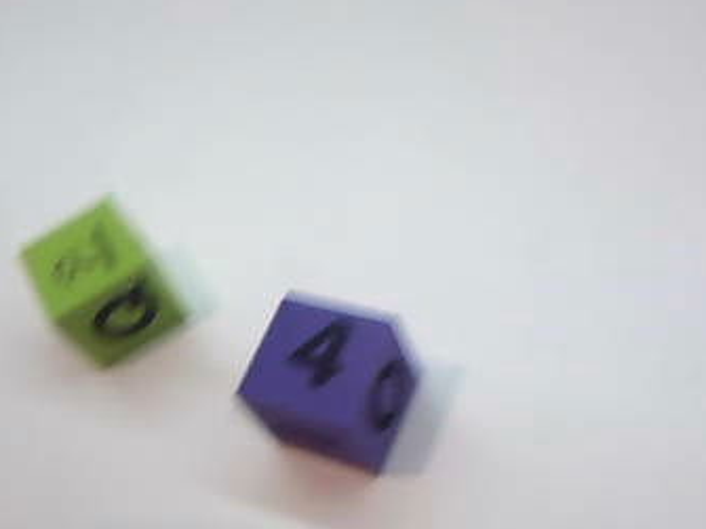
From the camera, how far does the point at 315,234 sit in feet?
1.56

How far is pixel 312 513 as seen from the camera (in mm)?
390

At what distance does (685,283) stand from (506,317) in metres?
0.07

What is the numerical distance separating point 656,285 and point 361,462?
145 millimetres

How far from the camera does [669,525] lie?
0.35 metres

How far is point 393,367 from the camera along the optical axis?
371 mm

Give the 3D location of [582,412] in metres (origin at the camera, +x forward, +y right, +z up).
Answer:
(0.383, 0.092, -0.059)

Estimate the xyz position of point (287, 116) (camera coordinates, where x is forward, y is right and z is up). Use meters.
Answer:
(0.527, -0.036, 0.080)

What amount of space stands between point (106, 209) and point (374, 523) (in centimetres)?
18.9

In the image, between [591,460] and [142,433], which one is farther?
[142,433]

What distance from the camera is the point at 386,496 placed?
38.6 centimetres

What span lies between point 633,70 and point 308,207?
173 mm

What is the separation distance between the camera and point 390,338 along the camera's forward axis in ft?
1.20

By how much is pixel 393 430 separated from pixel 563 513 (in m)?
0.07

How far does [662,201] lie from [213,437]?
0.741 feet

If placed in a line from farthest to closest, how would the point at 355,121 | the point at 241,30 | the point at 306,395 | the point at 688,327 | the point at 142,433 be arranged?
the point at 241,30
the point at 355,121
the point at 142,433
the point at 688,327
the point at 306,395

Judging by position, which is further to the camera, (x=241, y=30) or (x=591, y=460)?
(x=241, y=30)

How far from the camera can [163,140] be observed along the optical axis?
545mm

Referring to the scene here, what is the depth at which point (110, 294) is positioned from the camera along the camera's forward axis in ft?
1.38

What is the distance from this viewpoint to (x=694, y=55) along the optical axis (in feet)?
1.55

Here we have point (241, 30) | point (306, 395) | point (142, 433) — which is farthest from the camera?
point (241, 30)

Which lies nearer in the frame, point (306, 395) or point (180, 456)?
point (306, 395)

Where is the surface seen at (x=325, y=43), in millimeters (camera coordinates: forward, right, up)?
(553, -16, 125)
